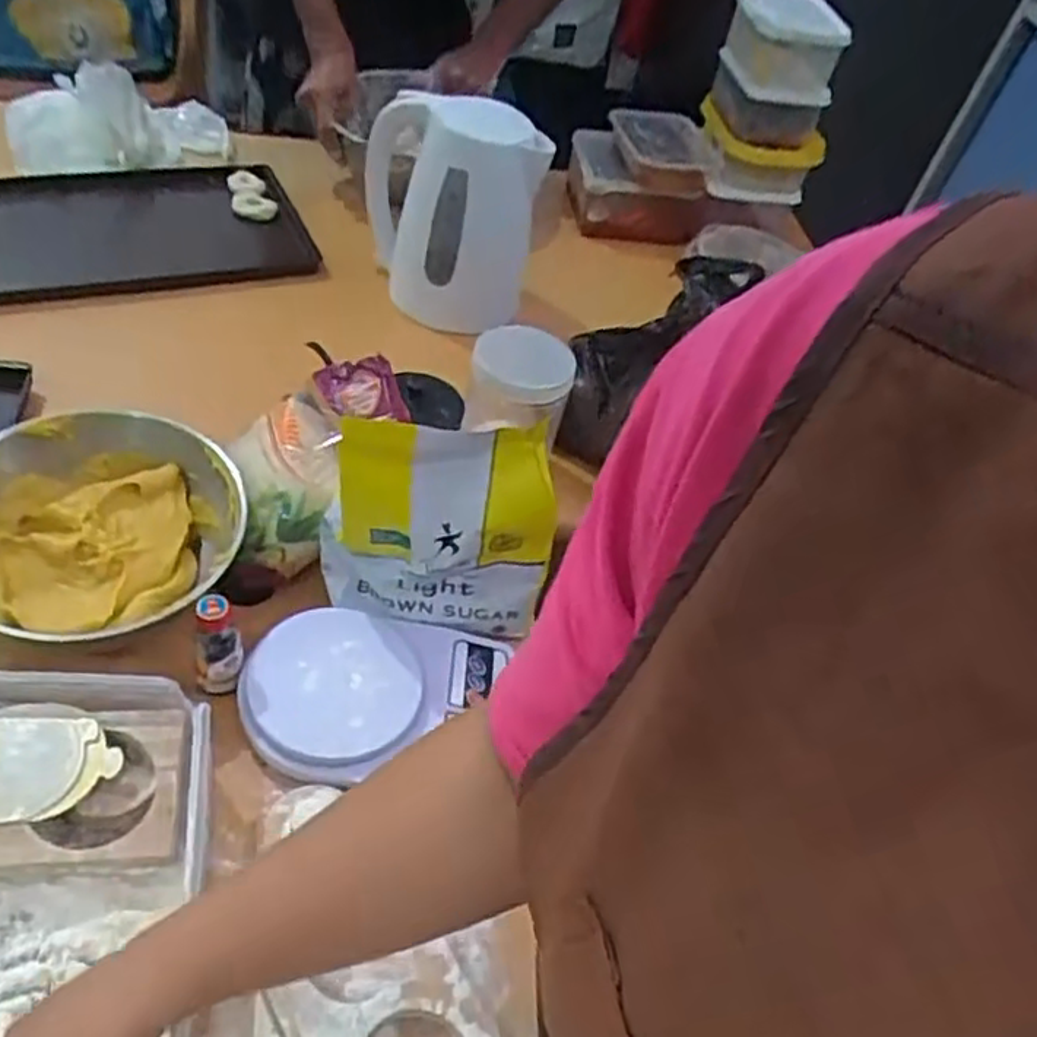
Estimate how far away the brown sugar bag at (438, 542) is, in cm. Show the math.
Endpoints: (320, 529), (556, 528)
Real span ≈ 17.0 cm
Span in the image = √((556 − 320)² + (529 − 528)²) = 236 px
Focal length ≈ 890 px
Distance = focal length × real span ÷ span in the image = 890 × 17.0 ÷ 236 = 64.1 cm
